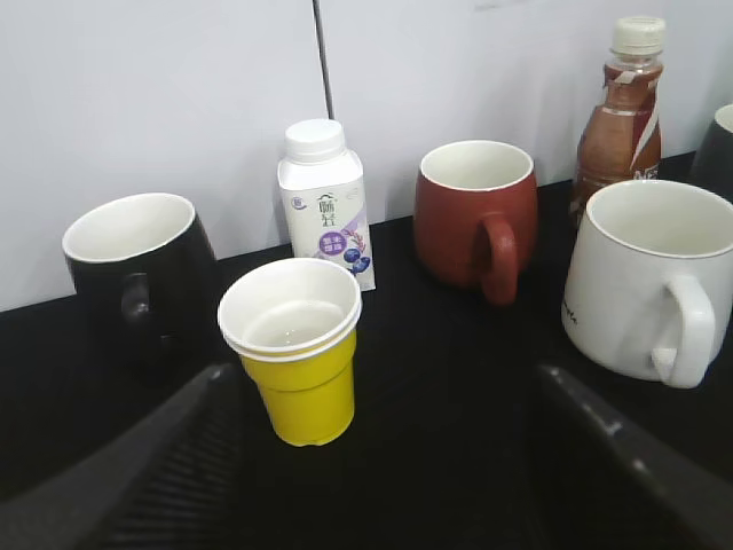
Point to the yellow cup, then give the depth in centimeters.
(296,350), 25 cm
Depth to point (45,53), please. Roughly is fine.
Its depth is about 35 cm.
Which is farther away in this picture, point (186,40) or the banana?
The camera can't see the banana from here.
